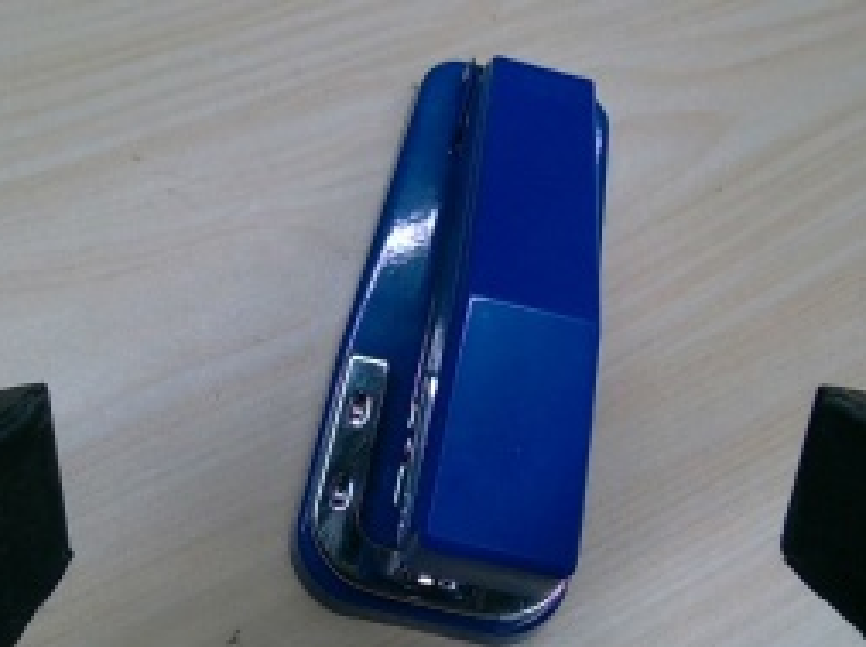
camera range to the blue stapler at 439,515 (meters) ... 0.115
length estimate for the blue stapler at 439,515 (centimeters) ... 12.3
